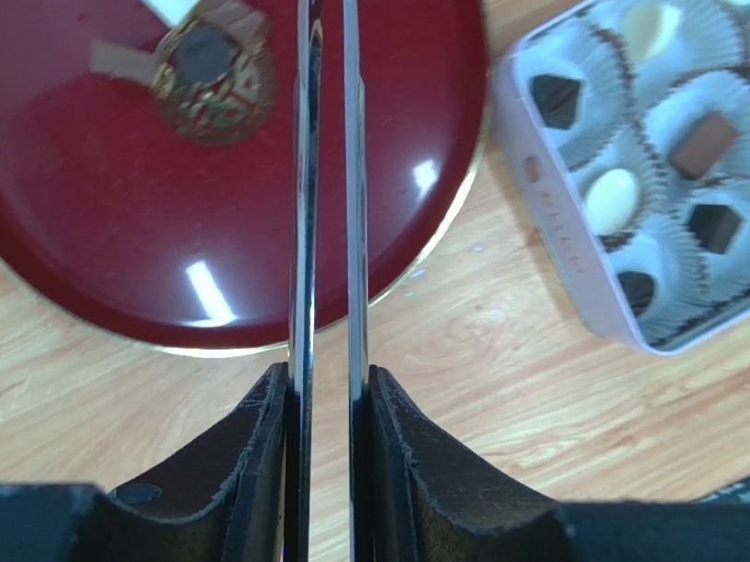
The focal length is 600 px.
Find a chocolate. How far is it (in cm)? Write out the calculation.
Position in the image: (704, 147)
Edge pixels: (679, 172), (727, 120)
Apparent size = √((727 − 679)² + (172 − 120)²) = 71 px
Physical size ≈ 4.0 cm
Distance from the camera = focal length × physical size / apparent size = 600 × 4.0 / 71 = 33.8 cm
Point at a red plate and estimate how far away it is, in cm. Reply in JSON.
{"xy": [135, 218], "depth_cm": 34.1}
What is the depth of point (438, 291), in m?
0.357
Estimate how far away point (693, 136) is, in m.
0.330
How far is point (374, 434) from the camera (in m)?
0.119
